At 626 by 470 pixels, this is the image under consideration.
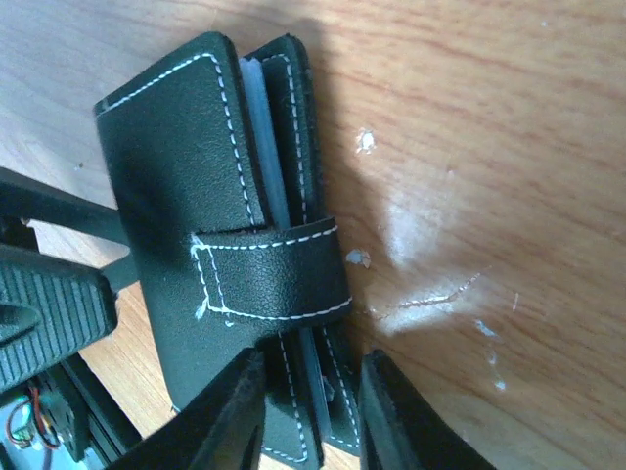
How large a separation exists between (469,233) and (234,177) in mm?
49

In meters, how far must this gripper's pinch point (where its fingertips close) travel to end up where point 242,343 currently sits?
0.020

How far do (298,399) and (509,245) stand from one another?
5.8cm

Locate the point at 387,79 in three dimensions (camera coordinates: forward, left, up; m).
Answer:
(0.076, -0.015, 0.031)

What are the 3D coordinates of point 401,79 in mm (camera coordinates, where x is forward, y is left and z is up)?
(74, -17, 30)

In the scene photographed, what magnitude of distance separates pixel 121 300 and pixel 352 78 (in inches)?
6.29

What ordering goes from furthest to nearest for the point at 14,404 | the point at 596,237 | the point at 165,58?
the point at 14,404 → the point at 165,58 → the point at 596,237

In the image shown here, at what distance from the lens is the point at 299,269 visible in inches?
3.14

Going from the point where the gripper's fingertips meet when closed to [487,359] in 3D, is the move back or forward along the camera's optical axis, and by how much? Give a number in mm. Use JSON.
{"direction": "back", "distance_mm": 18}

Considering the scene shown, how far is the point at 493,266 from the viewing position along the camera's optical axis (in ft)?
0.236

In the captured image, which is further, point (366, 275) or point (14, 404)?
point (14, 404)

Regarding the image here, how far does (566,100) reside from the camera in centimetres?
5.9

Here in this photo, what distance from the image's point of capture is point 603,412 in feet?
0.217

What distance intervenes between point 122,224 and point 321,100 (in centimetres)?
7.6

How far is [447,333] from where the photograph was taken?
8.1 cm

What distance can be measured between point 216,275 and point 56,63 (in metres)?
0.148

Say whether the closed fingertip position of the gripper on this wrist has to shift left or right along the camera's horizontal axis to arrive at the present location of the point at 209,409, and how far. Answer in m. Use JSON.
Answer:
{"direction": "left", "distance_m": 0.018}

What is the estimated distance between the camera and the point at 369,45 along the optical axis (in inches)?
3.02

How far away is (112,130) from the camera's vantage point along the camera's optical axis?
0.109 meters

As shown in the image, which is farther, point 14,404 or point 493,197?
point 14,404

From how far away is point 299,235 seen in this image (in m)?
0.079

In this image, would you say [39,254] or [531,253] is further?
[39,254]

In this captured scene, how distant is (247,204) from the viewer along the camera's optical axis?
8.2 centimetres

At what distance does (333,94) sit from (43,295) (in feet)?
0.257

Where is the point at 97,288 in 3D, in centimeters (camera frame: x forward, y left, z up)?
(8.8, 5.0, -1.3)

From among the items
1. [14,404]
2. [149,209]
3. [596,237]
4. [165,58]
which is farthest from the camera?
[14,404]

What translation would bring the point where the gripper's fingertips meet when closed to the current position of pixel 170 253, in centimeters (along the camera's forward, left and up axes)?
(1.1, 4.1, 2.7)
